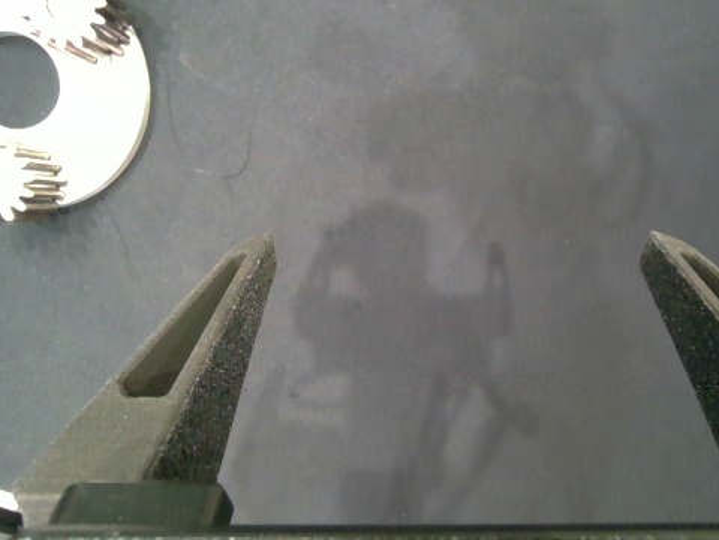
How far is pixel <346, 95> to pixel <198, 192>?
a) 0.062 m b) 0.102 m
b
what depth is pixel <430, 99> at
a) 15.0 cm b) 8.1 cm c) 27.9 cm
c
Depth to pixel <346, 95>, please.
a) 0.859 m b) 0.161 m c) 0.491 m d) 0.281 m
d
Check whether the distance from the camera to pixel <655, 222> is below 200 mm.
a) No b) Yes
a
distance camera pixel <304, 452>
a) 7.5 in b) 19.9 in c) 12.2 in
c
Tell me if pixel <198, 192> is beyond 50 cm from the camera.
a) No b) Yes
a
